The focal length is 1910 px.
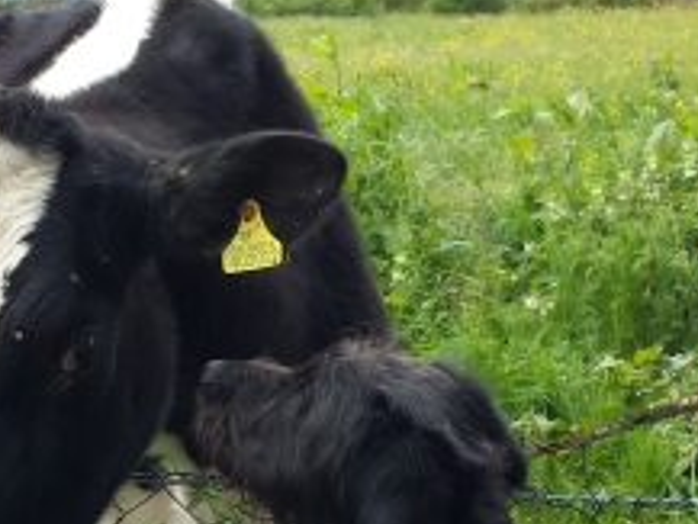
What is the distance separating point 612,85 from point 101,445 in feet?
39.4

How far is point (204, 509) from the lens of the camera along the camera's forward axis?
3.98 m

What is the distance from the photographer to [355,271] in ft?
14.8

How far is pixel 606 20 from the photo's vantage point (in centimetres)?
3259

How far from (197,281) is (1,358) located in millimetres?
662

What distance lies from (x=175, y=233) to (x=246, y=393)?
2.12ft

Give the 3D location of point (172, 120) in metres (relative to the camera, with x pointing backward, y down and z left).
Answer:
(-4.37, -0.32, 0.41)

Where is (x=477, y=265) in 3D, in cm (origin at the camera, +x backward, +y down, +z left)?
(-777, 1, -52)

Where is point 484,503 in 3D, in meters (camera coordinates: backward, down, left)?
(-2.94, 0.37, -0.21)

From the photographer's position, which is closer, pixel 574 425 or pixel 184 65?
pixel 184 65

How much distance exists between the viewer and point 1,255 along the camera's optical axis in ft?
11.2

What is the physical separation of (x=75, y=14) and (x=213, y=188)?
4.85 ft

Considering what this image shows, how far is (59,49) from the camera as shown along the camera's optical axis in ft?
15.8

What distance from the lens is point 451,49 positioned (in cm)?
2606

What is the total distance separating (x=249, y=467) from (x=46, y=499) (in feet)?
1.63

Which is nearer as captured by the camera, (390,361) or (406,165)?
(390,361)

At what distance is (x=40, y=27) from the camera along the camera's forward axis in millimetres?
5035

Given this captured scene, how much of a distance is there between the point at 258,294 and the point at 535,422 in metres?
0.83

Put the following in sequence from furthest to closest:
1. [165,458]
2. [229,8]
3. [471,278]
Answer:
[471,278]
[229,8]
[165,458]

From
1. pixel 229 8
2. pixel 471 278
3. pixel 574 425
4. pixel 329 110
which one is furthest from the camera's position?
pixel 329 110

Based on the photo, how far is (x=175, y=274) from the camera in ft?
12.5

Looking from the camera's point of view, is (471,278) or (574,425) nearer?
(574,425)

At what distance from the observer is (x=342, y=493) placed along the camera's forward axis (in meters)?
2.91
